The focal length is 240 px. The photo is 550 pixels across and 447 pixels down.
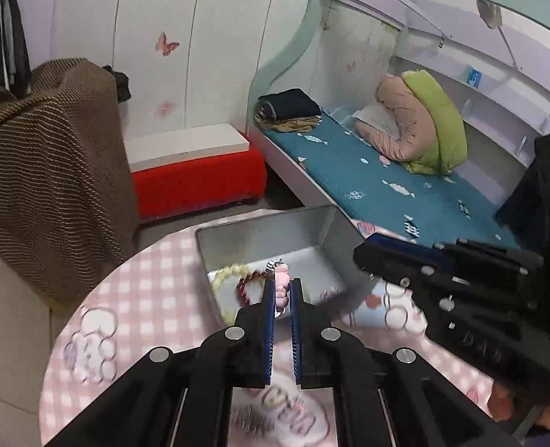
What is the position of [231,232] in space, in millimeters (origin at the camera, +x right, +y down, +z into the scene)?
(-39, 8, 217)

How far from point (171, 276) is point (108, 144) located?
2.268 ft

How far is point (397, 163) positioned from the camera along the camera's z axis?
1.25 meters

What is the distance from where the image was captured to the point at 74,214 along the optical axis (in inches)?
18.55

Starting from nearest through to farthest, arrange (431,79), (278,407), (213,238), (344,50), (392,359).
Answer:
(392,359) → (278,407) → (213,238) → (431,79) → (344,50)

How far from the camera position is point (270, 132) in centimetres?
126.2

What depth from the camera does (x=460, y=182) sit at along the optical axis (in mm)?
1274

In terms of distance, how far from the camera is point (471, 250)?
0.12 meters

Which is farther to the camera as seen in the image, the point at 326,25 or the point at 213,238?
the point at 326,25

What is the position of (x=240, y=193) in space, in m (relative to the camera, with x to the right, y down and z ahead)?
(-0.191, -0.165, 1.348)

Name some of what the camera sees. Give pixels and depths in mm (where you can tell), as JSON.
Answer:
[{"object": "blue sheet", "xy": [382, 174], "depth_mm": 1105}, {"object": "pink bead trinket", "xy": [282, 283], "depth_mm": 132}, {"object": "round table", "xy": [141, 308], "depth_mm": 204}, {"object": "silver metal tin", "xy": [323, 237], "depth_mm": 281}, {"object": "pale yellow bead bracelet", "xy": [230, 273]}, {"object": "red bead bracelet", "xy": [250, 287]}]

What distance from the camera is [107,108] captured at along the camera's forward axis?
0.60 metres

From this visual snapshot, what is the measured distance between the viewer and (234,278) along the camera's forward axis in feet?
0.80

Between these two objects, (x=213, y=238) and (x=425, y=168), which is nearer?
(x=213, y=238)

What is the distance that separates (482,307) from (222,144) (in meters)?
1.21

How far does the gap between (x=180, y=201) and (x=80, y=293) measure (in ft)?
2.29

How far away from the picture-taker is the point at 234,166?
47.33 inches

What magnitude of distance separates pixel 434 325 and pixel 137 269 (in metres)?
0.27
